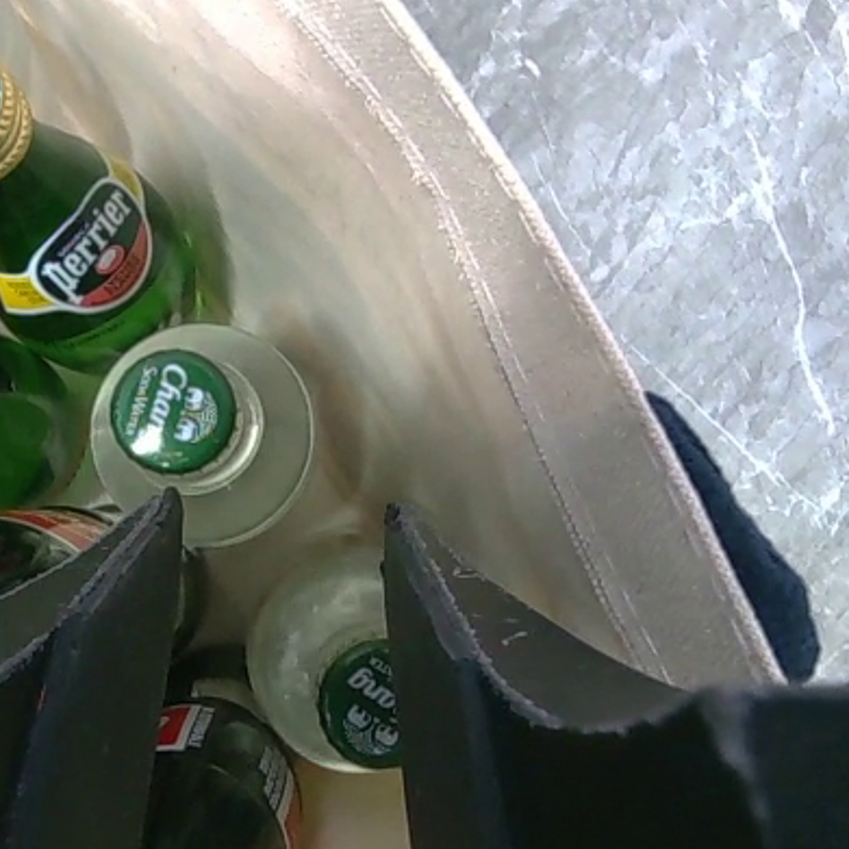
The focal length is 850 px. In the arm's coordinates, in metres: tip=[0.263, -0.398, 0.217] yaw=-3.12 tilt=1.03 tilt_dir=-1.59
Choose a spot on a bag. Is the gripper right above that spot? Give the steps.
Bag: at (283, 98)
Going straight down, the gripper lands at: (278, 531)
Offset right in the picture ~ 0.000 m
Offset up in the picture ~ 0.070 m
Picture right, in the arm's axes = (cos(yaw), sin(yaw)) = (cos(-3.12), sin(-3.12)) = (-1.000, -0.022)
Picture up, in the arm's axes = (-sin(yaw), cos(yaw)) = (0.022, -1.000)
Move = offset right * picture right + offset up * picture up = 0.000 * (-1.000, -0.022) + 0.070 * (0.022, -1.000) = (0.002, -0.070) m
New position = tip + move = (0.263, -0.398) + (0.002, -0.070) = (0.265, -0.468) m
Length of the move = sqrt(0.002**2 + (-0.070)**2) = 0.070 m
Lined up (within 0.02 m)? 0.070 >= 0.02, so no
